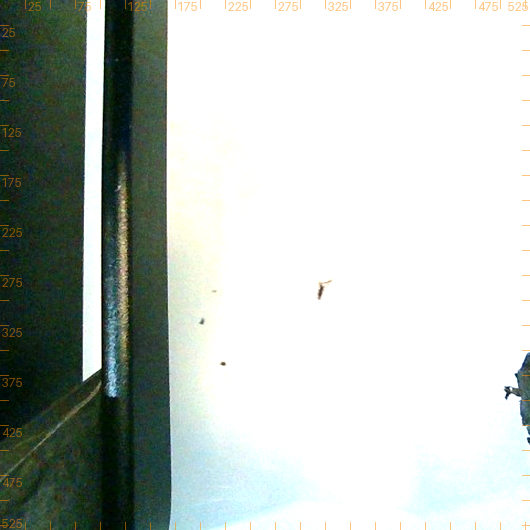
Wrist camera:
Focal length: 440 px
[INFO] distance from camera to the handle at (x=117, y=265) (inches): 3
